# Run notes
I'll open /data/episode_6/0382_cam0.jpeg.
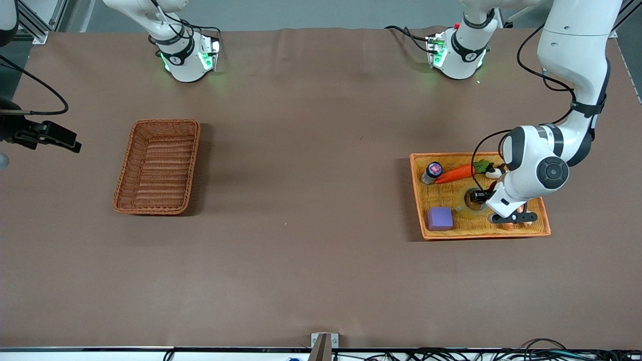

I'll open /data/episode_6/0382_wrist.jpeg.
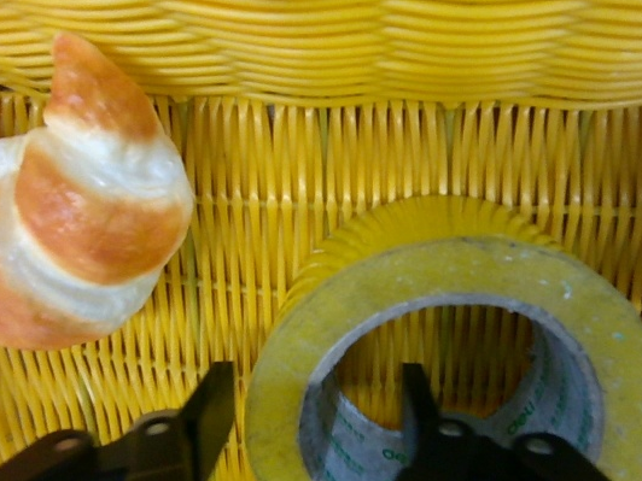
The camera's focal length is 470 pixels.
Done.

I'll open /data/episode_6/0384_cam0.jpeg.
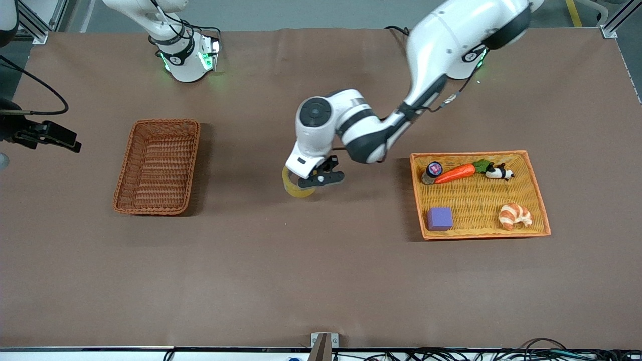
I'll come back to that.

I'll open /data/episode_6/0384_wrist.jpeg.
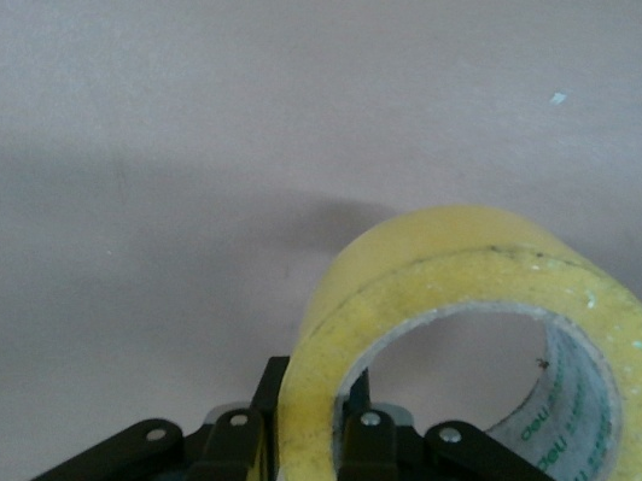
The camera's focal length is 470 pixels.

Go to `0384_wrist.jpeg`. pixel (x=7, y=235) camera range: 10.1 inches
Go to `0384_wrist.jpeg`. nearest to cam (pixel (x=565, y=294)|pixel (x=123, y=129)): pixel (x=565, y=294)
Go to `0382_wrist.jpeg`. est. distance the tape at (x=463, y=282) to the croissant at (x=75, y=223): 3.8 inches
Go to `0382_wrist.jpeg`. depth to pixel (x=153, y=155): 4.9 inches
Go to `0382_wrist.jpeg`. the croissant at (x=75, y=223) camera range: 4.6 inches
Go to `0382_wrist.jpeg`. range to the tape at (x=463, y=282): 4.3 inches
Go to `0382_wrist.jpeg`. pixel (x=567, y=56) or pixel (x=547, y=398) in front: pixel (x=567, y=56)
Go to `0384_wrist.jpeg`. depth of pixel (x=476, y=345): 10.2 inches
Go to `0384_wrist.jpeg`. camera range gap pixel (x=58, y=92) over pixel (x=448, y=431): 5.2 inches
